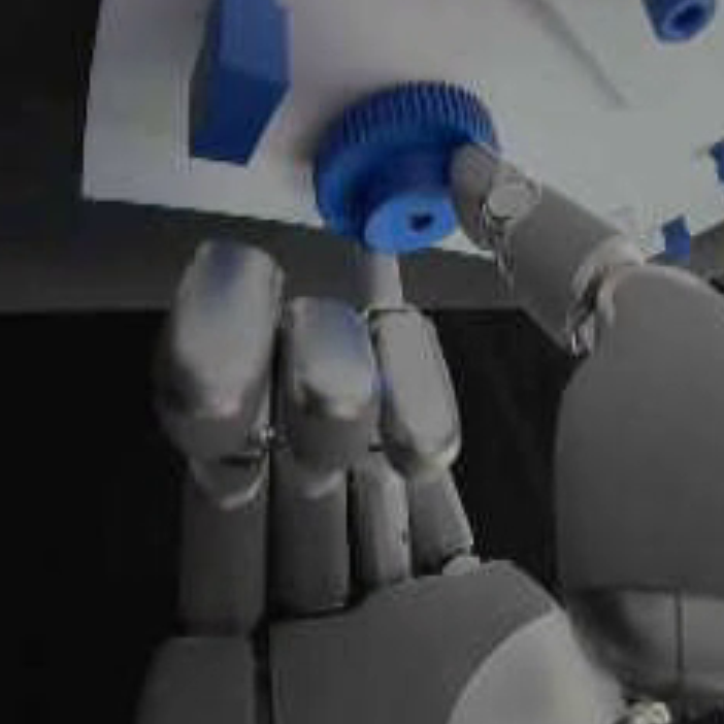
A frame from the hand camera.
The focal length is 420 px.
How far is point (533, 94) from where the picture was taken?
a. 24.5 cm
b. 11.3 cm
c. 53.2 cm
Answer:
b
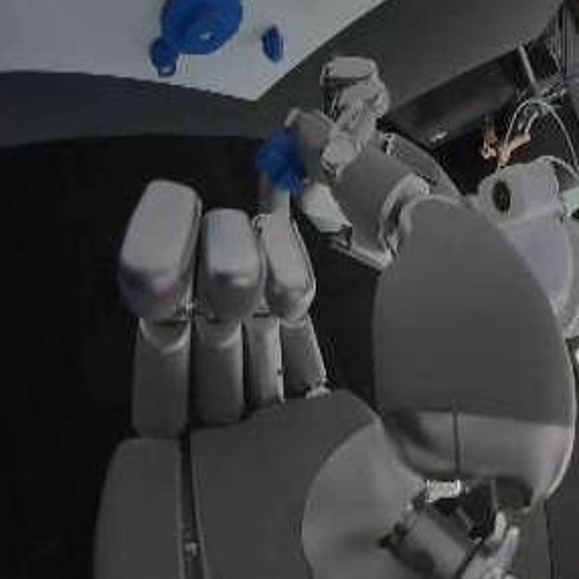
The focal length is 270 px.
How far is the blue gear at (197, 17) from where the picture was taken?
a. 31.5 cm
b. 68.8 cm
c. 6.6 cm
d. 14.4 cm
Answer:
d
